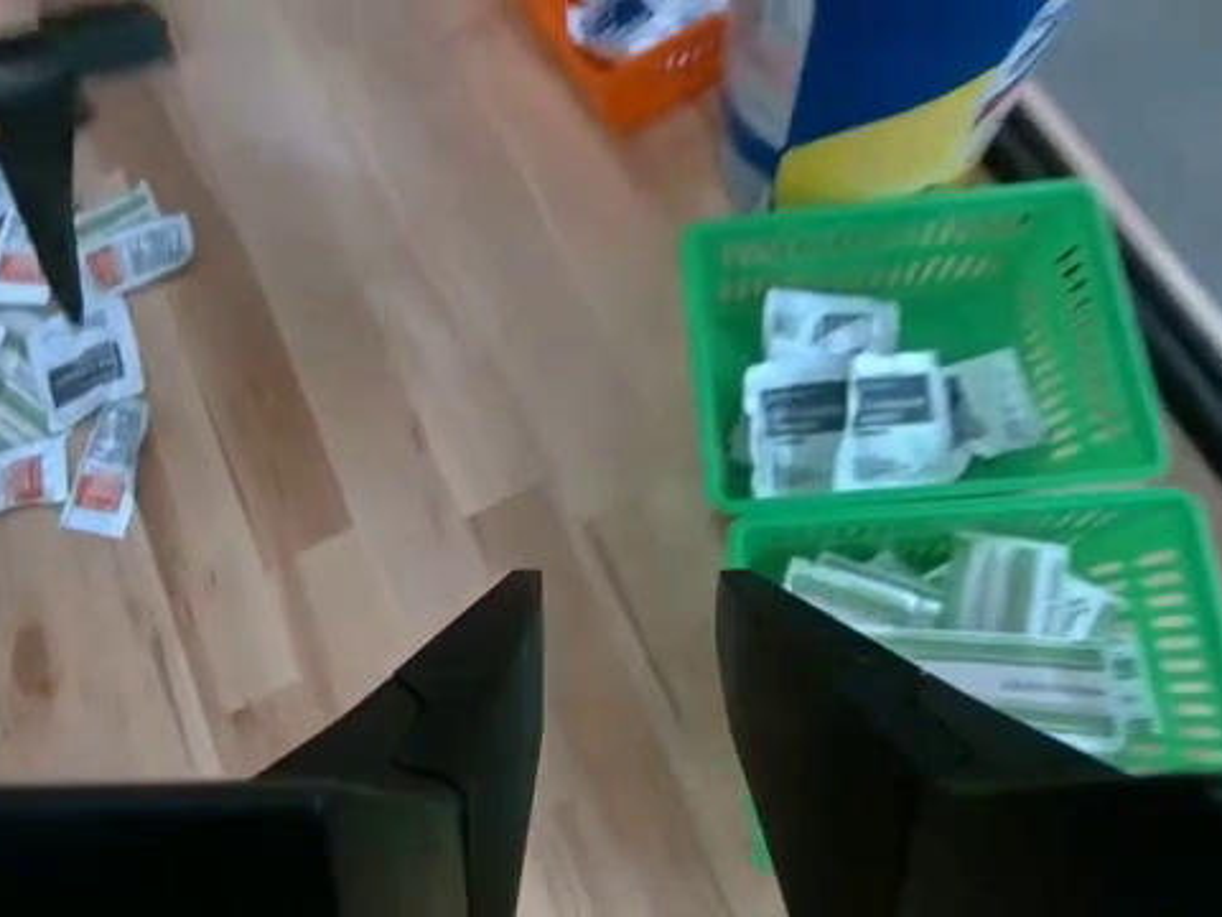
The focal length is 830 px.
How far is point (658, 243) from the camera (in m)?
0.374
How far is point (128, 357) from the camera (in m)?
0.385
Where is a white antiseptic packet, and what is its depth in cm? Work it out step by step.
Location: (85, 357)
Endpoints: (39, 383), (135, 341)
Apparent size = √((135 - 39)² + (383 - 341)²) = 105 px
True size ≈ 4.9 cm
Depth = focal length × true size / apparent size = 830 × 4.9 / 105 = 38.7 cm
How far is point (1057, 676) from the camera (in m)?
0.258
